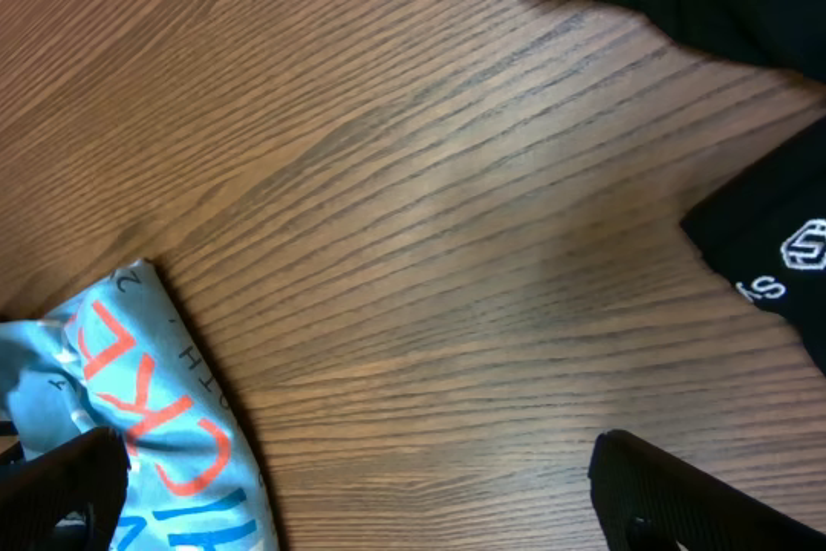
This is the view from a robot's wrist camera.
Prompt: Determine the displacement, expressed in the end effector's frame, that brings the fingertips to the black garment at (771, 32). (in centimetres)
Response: The gripper should go 13.7 centimetres right, 7.6 centimetres up and 11.2 centimetres forward.

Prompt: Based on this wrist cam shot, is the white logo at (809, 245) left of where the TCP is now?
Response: Nope

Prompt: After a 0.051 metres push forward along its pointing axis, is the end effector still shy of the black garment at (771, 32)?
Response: Yep

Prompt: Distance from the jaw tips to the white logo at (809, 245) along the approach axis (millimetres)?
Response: Roughly 88 millimetres.

